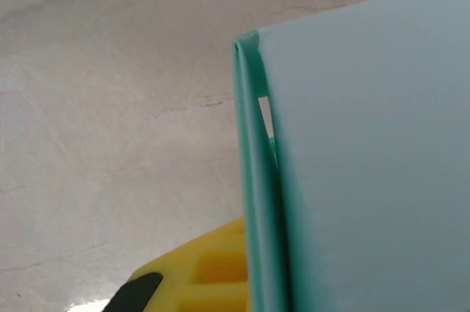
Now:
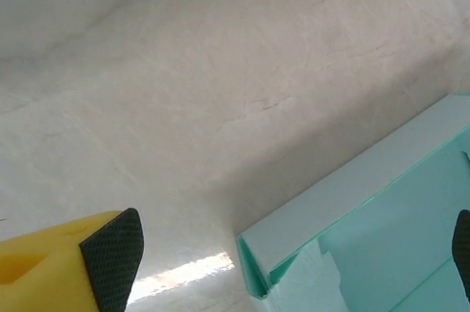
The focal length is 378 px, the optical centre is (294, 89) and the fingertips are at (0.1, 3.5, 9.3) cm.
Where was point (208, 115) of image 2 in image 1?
[149, 101]
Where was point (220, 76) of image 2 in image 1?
[166, 66]
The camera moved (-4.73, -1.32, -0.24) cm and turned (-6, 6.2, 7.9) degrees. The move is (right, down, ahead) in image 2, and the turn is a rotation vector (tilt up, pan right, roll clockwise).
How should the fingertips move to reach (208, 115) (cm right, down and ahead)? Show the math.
Match in image 1: (149, 101)
Lens distortion: small
With the camera's turn undone = (149, 101) rotated by (6, -6.2, -7.9) degrees = (101, 85)
Disparity in x = 101 - 208 = -107 px
Pixels from centre = 101 - 294 = -193 px
Depth = (focal length * move right - pixels from centre * move ahead) / disparity = (378 * (-4.73) - (-193) * (-0.24)) / (-107) = (-1787.94 - 46.32) / (-107) = -1834.26 / (-107) = 17.1 cm
Right of the camera = (x - centre x) * depth / focal length = (208 - 294) * 17.1 / 378 = -3.9 cm
Down from the camera = (y - centre y) * depth / focal length = (115 - 89) * 17.1 / 378 = 1.2 cm
Offset = (right, down, depth) - fingertips = (-3.9, 1.2, 17.1) - (0.1, 3.5, 9.3) = (-4.0, -2.3, 7.8) cm
Between the fingers? no
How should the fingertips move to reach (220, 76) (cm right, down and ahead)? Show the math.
Match in image 1: (166, 66)
Lens distortion: small
With the camera's turn undone = (166, 66) rotated by (6, -6.2, -7.9) degrees = (112, 46)
Disparity in x = 112 - 220 = -108 px
Pixels from centre = 112 - 294 = -182 px
Depth = (focal length * move right - pixels from centre * move ahead) / disparity = (378 * (-4.73) - (-182) * (-0.24)) / (-108) = (-1787.94 - 43.68) / (-108) = -1831.62 / (-108) = 17.0 cm
Right of the camera = (x - centre x) * depth / focal length = (220 - 294) * 17.0 / 378 = -3.3 cm
Down from the camera = (y - centre y) * depth / focal length = (76 - 89) * 17.0 / 378 = -0.6 cm
Offset = (right, down, depth) - fingertips = (-3.3, -0.6, 17.0) - (0.1, 3.5, 9.3) = (-3.4, -4.1, 7.7) cm
Between the fingers? no
